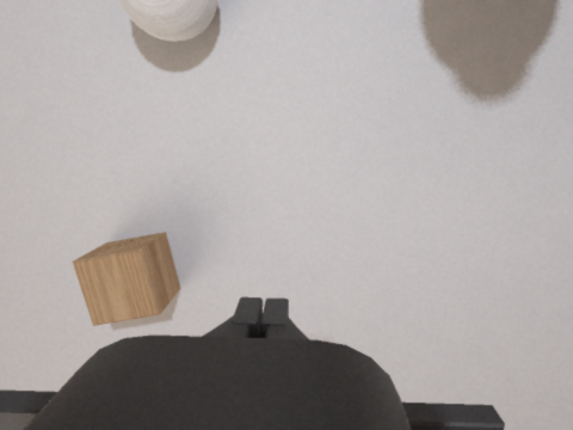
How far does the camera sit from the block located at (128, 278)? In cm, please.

18

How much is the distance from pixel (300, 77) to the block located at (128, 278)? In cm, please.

13

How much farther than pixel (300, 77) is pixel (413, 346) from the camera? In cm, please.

3

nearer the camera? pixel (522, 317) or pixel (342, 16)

pixel (342, 16)

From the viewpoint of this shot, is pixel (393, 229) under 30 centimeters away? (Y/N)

Y

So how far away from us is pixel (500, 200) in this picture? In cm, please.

20

